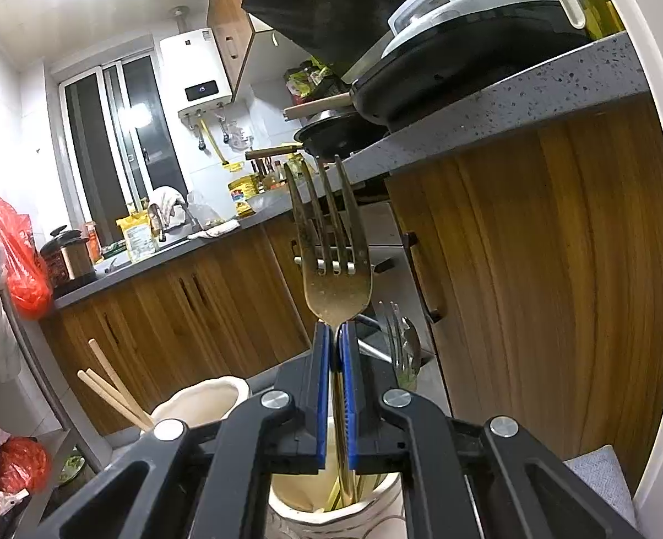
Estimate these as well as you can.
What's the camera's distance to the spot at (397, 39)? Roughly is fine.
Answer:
33 centimetres
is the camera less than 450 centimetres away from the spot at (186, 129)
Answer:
yes
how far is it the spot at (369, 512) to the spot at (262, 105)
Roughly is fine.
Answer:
198 centimetres
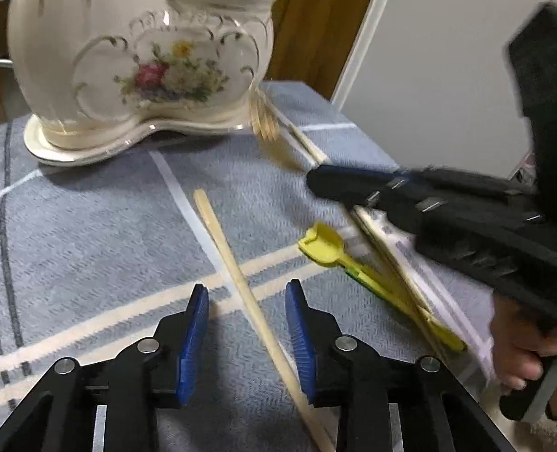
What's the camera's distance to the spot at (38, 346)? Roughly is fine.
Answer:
9 centimetres
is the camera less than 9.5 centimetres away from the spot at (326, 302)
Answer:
no
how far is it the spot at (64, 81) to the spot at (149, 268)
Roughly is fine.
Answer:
11 centimetres
